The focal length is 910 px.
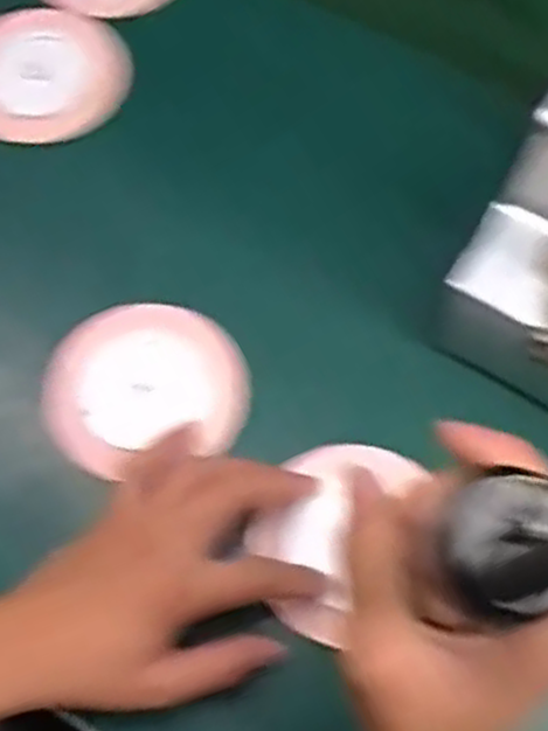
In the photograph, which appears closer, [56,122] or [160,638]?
[160,638]

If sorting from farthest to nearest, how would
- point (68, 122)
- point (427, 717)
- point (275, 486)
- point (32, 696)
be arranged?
point (68, 122)
point (275, 486)
point (32, 696)
point (427, 717)

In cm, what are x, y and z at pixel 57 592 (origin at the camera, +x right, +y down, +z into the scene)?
(-10.3, 10.8, 43.4)

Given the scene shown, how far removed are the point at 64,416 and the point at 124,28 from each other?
0.873 ft

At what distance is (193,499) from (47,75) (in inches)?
11.93

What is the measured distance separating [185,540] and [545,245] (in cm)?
22.3

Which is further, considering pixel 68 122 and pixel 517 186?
pixel 68 122

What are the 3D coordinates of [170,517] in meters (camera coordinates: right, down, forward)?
(-0.050, 0.074, 0.443)

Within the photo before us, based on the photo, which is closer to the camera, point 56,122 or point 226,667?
point 226,667

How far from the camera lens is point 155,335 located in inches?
20.22

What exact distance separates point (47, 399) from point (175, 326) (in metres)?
0.082

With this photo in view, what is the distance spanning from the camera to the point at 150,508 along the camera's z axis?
1.467 feet

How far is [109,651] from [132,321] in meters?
0.182

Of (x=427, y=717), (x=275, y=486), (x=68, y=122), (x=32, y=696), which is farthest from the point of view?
(x=68, y=122)

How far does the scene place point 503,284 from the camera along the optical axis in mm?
440

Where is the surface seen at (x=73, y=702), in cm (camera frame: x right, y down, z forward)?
(-9.2, 15.5, 42.2)

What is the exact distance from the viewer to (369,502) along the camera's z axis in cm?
29.3

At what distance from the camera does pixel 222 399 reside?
508mm

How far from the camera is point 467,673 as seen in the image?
11.62 inches

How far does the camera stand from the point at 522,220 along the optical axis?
443 mm

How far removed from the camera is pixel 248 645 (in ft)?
1.432

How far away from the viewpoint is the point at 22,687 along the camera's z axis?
1.379 feet
